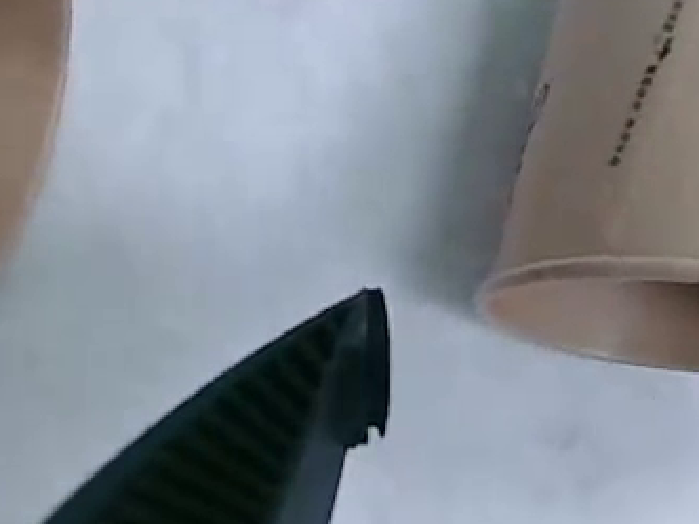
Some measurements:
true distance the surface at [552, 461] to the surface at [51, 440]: 0.096m.
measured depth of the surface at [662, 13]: 0.140m.
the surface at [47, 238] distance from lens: 0.189m.
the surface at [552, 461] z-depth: 0.193m.
